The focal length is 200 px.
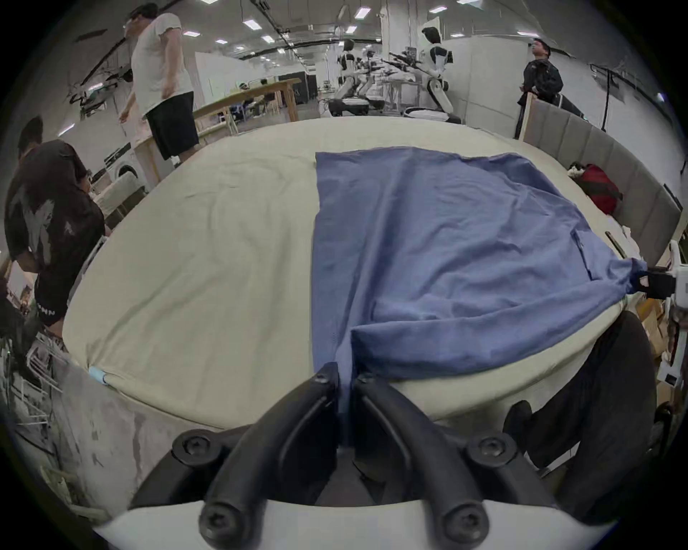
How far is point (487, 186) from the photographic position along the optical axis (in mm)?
297

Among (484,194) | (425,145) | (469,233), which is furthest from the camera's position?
(425,145)

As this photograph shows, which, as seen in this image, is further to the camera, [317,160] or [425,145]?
[425,145]

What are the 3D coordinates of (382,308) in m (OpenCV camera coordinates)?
(0.032, 0.027, 0.164)

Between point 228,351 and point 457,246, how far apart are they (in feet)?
0.810

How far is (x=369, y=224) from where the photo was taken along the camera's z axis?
0.749 feet

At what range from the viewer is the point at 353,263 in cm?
19.6

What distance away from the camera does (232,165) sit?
45.6 cm

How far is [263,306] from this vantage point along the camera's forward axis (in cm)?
17.8

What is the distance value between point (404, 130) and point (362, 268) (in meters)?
0.675

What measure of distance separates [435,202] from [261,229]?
0.240 m

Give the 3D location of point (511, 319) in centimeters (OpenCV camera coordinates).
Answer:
(15.5, 4.1, 14.4)

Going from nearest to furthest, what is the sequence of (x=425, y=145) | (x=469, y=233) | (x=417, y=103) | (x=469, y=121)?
(x=469, y=233) → (x=425, y=145) → (x=469, y=121) → (x=417, y=103)

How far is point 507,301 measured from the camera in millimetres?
156

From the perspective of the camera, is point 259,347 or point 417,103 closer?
point 259,347

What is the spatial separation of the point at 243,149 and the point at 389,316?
75.1cm

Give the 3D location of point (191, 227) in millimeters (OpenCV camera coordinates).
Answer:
(-259, -81, 276)

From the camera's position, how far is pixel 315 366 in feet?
0.465

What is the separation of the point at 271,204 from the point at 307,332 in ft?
0.701

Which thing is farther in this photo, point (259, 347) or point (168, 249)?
point (168, 249)

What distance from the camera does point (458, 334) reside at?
14.0 centimetres

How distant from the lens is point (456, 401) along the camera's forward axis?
125mm

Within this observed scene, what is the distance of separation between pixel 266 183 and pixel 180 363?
1.069ft
